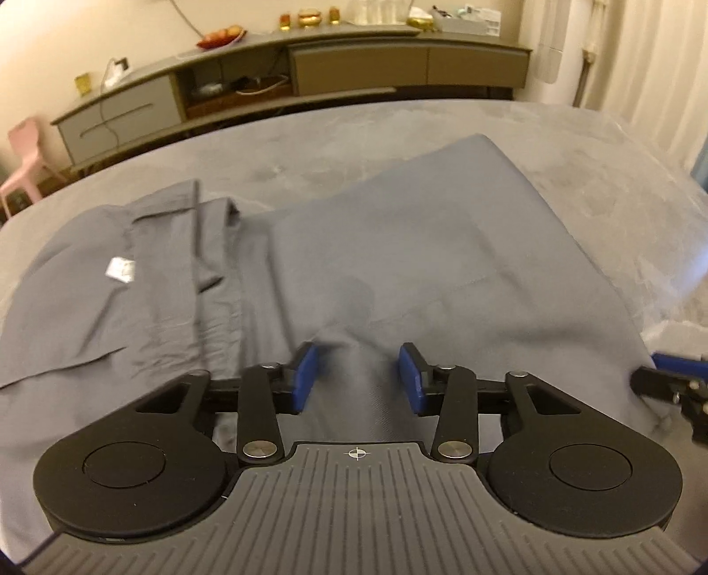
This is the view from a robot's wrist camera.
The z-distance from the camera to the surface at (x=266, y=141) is fifteen inches.
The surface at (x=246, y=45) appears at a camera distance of forty-two inches.
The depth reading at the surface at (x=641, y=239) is ten inches.
